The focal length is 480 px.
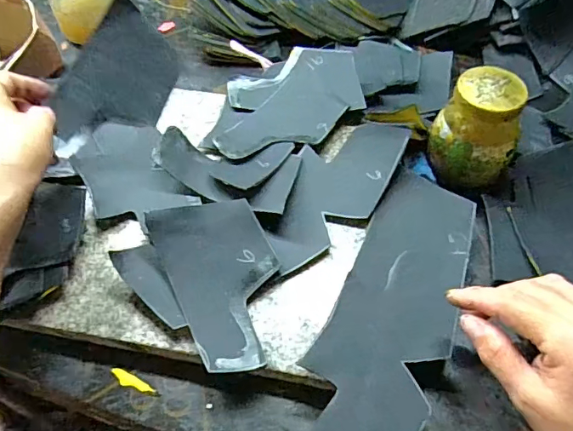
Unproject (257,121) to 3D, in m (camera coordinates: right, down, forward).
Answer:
(-0.028, -0.091, 0.463)

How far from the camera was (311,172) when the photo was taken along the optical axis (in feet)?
1.374

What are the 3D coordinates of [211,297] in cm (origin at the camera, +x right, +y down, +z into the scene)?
(-5.4, 5.9, 34.8)

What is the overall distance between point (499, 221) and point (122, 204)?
0.319m

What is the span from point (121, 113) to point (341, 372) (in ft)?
0.929

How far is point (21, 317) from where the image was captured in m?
0.353

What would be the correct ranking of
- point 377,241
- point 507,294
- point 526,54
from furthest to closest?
point 526,54 > point 377,241 > point 507,294

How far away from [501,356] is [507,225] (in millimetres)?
162

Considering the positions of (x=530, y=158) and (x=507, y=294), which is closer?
(x=507, y=294)

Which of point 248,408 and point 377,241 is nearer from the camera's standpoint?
point 248,408

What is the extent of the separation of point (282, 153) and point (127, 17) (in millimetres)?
176

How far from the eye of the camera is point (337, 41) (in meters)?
0.578

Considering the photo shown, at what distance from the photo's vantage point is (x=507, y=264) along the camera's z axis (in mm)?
385

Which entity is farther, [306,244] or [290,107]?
[290,107]

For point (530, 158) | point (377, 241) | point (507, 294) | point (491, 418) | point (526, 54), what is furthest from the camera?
point (526, 54)

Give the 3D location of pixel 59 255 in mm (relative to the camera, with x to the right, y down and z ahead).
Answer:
(-174, 31, 369)

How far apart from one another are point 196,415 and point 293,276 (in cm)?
12.0

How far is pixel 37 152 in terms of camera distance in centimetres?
31.7

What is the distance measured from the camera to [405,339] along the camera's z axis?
1.102 ft

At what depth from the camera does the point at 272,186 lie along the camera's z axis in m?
0.404

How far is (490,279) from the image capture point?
0.381 meters

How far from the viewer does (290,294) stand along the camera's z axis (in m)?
0.362

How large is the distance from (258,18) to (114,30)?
204mm
